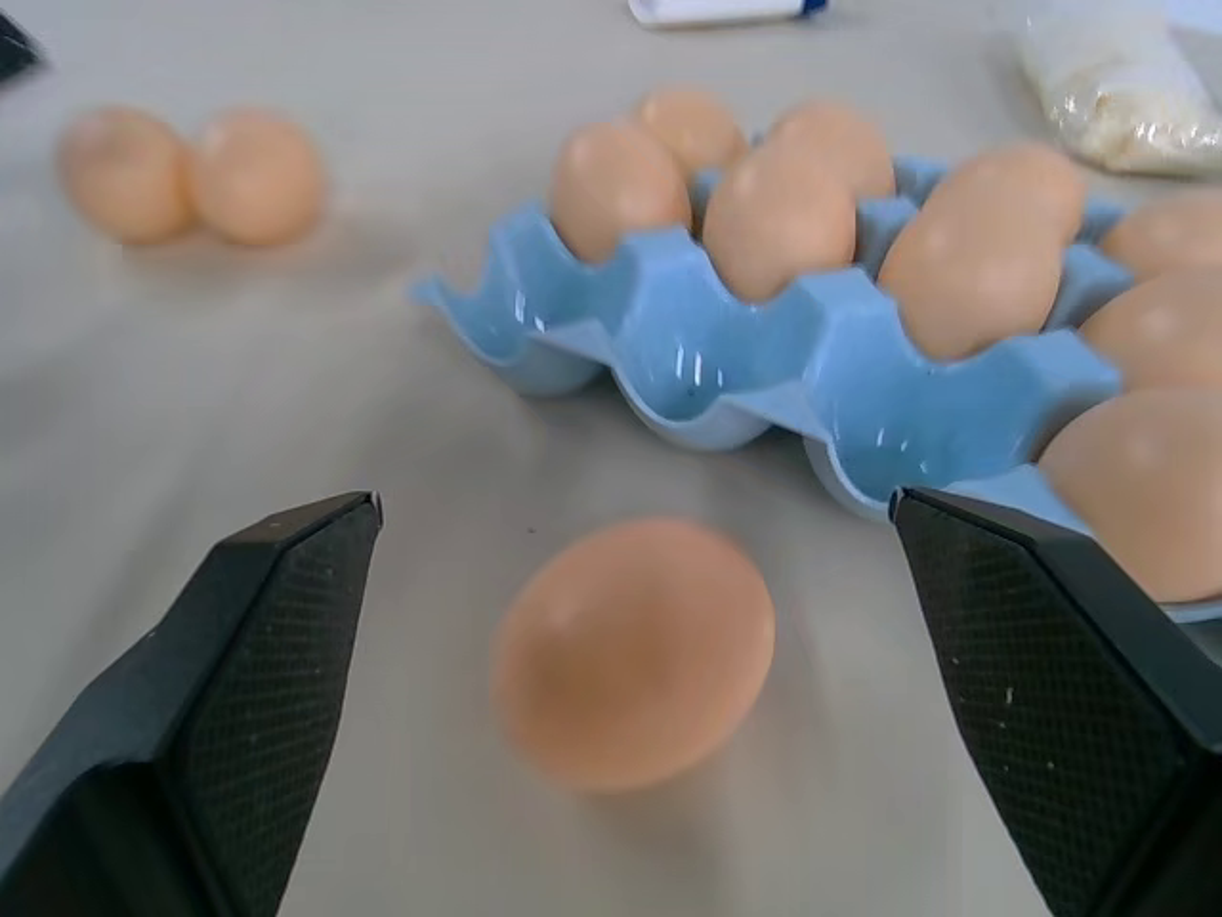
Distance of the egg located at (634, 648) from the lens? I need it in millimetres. The depth is 112mm.
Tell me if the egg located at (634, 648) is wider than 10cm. Nope
